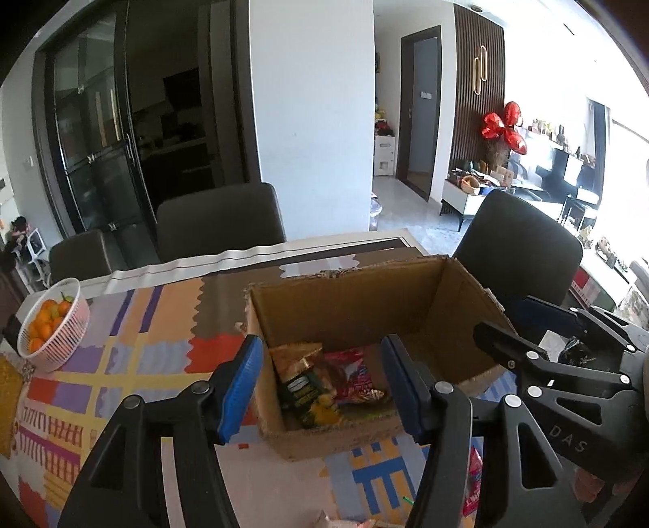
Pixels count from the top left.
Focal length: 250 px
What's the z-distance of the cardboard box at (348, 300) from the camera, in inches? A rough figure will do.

11

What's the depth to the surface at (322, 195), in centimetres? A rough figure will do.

131

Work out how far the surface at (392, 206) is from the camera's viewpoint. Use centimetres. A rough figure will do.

251

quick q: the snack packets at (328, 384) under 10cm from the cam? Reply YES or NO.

NO.

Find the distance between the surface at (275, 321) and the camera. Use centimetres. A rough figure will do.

27

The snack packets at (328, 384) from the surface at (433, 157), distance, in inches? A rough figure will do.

106

